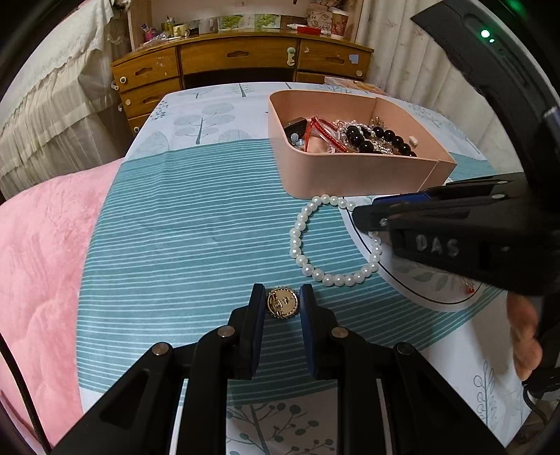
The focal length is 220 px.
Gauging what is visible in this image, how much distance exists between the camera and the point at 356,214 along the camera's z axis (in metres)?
0.150

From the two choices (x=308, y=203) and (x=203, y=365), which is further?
(x=308, y=203)

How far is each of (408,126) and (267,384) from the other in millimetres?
295

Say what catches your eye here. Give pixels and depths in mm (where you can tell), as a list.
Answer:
- white pearl bracelet [298, 242]
- pink blanket [42, 252]
- round gold brooch [282, 303]: 123 mm
- pink box [350, 175]: 154 mm

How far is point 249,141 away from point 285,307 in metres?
0.170

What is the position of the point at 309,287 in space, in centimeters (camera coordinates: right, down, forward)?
(1.7, 2.8, 11.6)

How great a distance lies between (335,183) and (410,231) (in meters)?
0.096

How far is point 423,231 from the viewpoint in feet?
0.216

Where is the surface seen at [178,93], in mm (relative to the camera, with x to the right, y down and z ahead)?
(-182, -262, 296)

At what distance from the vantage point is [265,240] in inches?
5.90

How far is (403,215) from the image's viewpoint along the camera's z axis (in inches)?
3.31

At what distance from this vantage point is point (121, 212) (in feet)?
0.511

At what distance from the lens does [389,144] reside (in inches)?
8.10

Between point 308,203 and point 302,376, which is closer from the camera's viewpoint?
point 302,376

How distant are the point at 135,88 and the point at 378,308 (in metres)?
1.138

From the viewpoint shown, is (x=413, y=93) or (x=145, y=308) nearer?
(x=145, y=308)

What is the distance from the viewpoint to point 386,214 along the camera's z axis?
0.118m

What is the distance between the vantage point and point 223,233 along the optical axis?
15.0 centimetres
